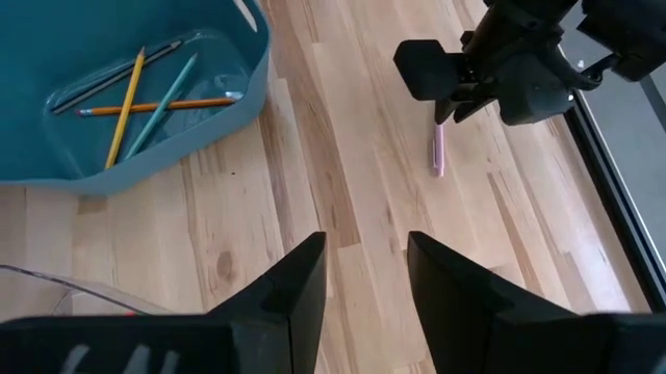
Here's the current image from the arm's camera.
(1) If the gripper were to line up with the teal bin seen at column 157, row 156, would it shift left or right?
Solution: left
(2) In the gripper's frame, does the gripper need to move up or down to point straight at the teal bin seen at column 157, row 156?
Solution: down
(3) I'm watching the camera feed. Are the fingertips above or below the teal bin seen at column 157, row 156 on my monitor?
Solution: below
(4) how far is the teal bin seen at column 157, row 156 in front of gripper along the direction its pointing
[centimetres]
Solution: 22.5
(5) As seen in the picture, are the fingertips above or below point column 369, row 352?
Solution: above
